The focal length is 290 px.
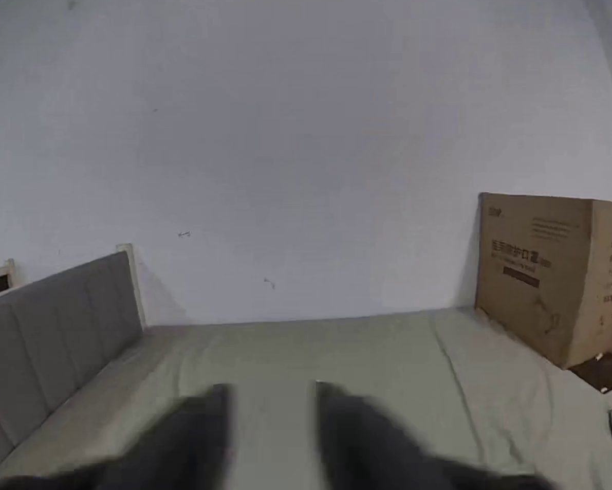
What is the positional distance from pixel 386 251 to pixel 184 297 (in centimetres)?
85.3

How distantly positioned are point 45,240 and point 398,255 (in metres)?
1.647

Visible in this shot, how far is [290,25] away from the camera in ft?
3.259

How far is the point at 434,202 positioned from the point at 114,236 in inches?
53.40

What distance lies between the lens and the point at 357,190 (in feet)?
3.652

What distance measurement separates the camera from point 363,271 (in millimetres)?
1156

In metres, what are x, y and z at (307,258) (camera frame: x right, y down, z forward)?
(0.006, 0.052, 1.140)

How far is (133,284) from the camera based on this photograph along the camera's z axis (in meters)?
1.070

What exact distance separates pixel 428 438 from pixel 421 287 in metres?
0.762

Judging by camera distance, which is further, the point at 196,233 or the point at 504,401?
the point at 196,233

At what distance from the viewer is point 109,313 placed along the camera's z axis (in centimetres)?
86.5

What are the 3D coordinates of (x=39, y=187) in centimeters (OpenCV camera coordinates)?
(-127.9, -31.3, 100.4)

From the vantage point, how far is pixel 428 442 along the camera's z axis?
470mm

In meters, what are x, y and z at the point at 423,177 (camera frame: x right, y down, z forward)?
(0.476, -0.275, 1.117)

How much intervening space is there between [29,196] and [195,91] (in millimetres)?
999

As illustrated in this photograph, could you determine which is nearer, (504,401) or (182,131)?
(504,401)

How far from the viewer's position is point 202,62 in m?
0.997

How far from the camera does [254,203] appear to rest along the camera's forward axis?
3.612 feet

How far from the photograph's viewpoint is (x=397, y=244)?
3.774 feet

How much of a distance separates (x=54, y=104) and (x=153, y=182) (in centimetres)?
73.5

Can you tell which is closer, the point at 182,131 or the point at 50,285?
the point at 50,285
